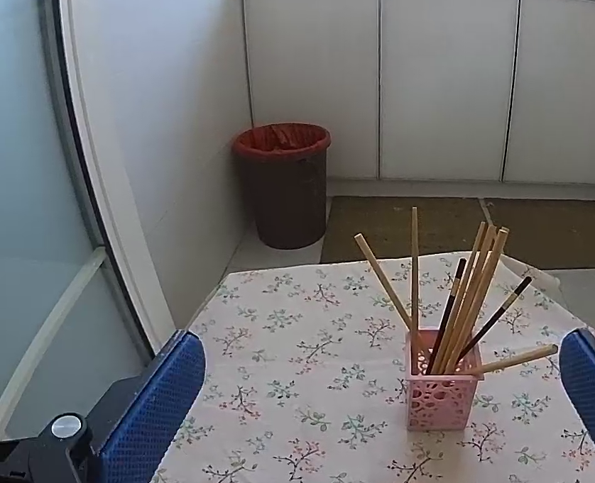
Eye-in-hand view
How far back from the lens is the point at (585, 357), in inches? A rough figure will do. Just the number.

3

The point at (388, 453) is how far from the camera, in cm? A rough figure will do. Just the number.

43

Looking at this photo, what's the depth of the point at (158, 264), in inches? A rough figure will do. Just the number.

33

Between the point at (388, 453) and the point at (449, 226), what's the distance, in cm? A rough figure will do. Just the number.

95

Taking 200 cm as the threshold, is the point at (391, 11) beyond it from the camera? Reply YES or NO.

NO

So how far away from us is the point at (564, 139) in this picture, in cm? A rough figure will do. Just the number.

117

